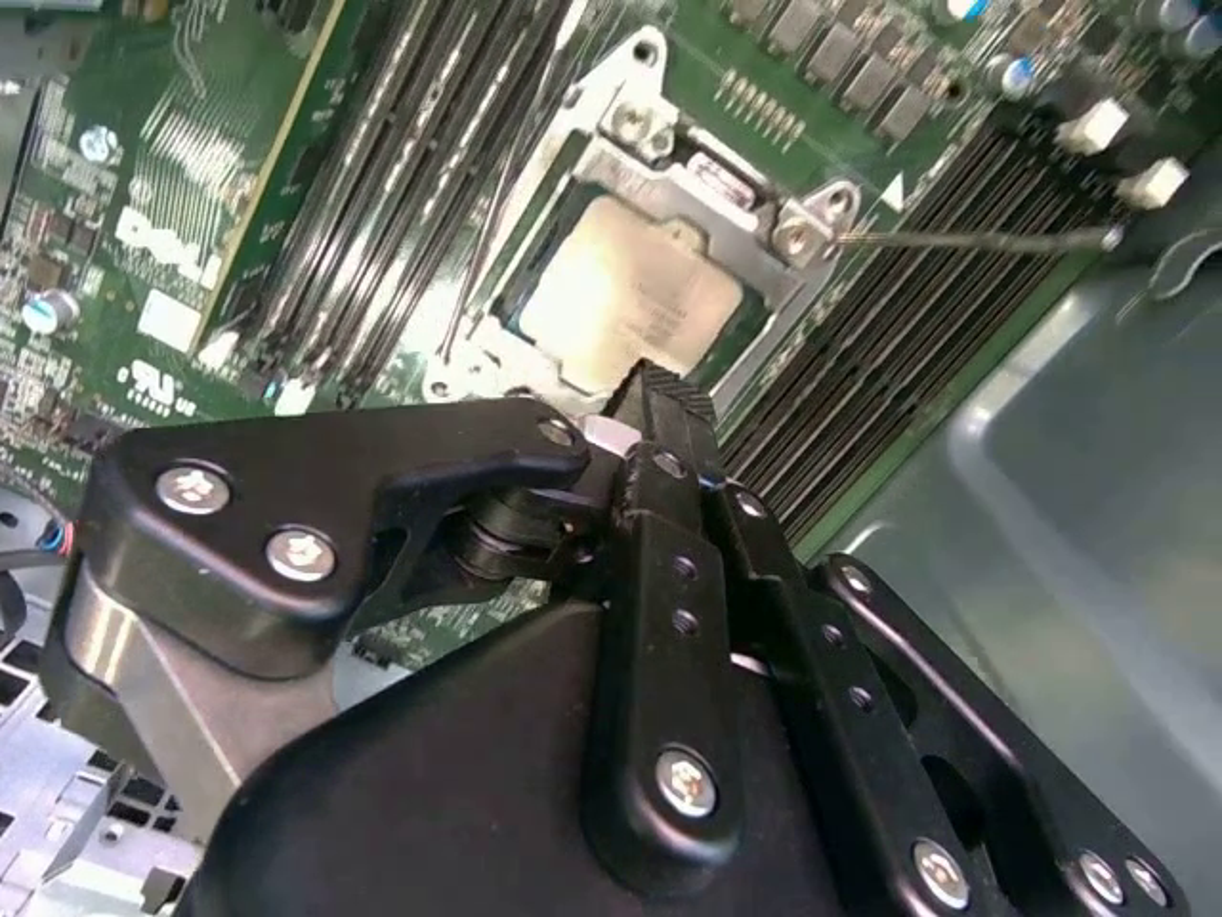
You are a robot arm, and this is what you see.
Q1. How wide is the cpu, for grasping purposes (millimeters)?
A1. 44

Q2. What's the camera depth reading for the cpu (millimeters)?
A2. 183

